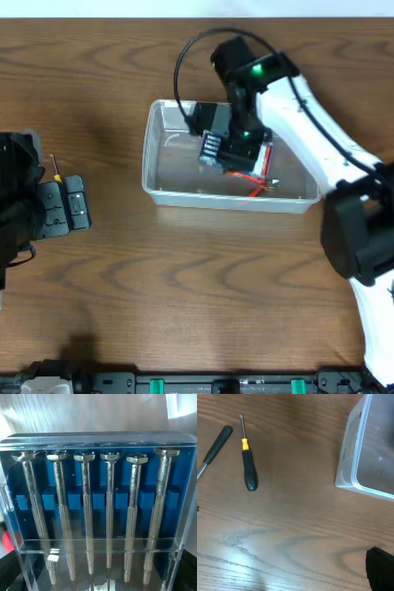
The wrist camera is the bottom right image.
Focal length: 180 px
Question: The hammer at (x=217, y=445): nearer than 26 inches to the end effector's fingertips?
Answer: Yes

